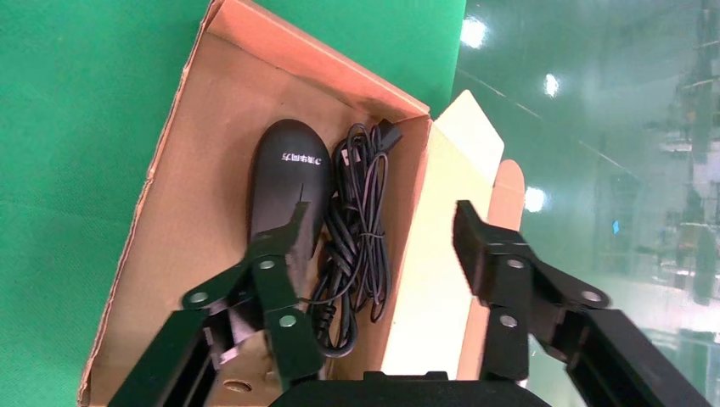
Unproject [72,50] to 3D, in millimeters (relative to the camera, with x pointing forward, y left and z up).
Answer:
(207, 164, 89)

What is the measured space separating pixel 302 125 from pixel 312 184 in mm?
44

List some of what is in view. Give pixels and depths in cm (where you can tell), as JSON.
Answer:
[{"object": "cord", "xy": [357, 230]}, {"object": "mouse", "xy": [284, 181], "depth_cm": 25.1}]

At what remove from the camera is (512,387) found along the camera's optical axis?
7.1cm

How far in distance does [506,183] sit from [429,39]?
7.54 inches

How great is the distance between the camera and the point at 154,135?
230mm

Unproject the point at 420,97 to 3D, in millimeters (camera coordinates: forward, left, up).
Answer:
(364, -57, 109)

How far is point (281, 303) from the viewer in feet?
0.320

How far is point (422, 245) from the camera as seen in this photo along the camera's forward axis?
34.7 centimetres

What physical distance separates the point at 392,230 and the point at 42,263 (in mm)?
219

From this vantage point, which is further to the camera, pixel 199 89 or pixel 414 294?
pixel 414 294

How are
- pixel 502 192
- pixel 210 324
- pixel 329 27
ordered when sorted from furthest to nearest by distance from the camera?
pixel 502 192 > pixel 329 27 > pixel 210 324

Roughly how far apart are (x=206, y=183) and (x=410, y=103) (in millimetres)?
158

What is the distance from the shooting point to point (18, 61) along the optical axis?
0.637 ft

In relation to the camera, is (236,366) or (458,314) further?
(458,314)

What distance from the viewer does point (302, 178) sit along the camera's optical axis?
25.7 cm

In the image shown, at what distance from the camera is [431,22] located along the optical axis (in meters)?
0.375

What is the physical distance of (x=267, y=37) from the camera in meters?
0.240
